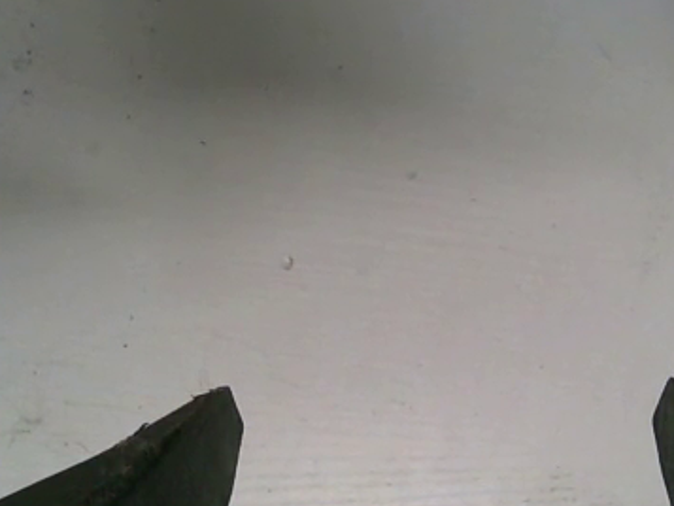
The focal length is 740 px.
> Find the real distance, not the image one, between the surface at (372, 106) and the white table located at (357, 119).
Roughly 0.6 cm.
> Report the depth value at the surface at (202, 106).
Looks like 20.4 cm.
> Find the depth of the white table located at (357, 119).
Its depth is about 21.6 cm.
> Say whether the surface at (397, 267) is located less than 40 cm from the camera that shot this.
Yes.
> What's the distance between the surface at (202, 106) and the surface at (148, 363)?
roughly 7.2 cm
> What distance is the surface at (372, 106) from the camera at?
That's 21.6 cm.
